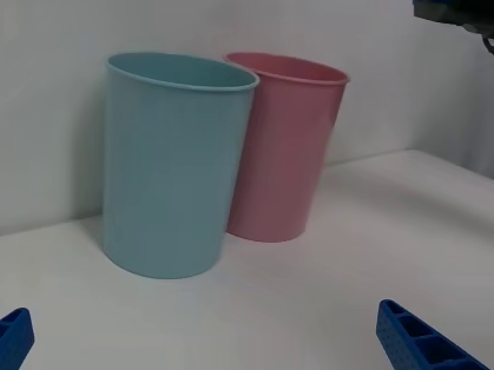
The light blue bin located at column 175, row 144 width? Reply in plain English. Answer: It's about 0.138 metres across.
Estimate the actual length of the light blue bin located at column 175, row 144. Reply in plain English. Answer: Best guess, 0.264 metres.
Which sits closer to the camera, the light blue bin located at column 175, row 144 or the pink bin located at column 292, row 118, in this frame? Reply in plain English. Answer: The light blue bin is nearer the lens.
